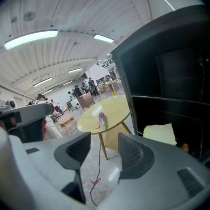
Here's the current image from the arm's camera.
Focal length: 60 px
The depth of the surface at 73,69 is 362 cm.
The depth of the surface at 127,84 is 23 cm.
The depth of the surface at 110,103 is 66 cm.
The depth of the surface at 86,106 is 299 cm.
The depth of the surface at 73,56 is 250 cm.
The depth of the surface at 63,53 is 187 cm.
